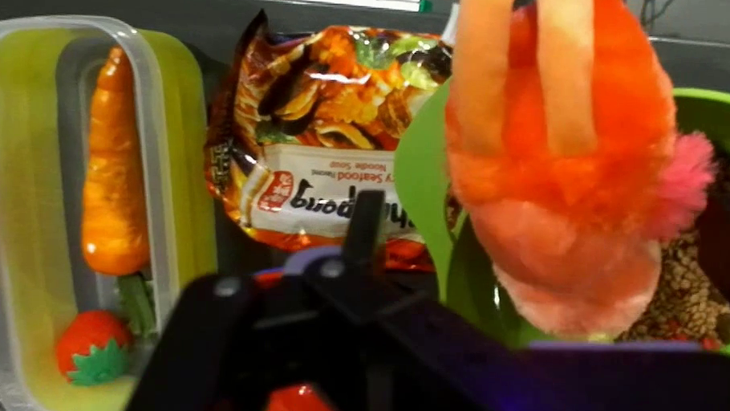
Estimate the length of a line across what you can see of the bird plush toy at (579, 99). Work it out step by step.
Physical size ~ 7.4 cm
Opposite edges: (446, 128), (670, 81)
Size in pixels = sqrt((670 - 446)**2 + (128 - 81)**2) = 229 px
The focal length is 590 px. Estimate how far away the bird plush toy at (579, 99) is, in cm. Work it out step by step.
Depth = focal length * physical size / size in pixels = 590 * 7.4 / 229 = 19.1 cm
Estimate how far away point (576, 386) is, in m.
0.081
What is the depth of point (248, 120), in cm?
30.8
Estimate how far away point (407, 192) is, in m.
0.257
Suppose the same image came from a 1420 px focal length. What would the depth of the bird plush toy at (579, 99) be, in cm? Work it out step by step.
Depth = focal length * physical size / size in pixels = 1420 * 7.4 / 229 = 45.9 cm
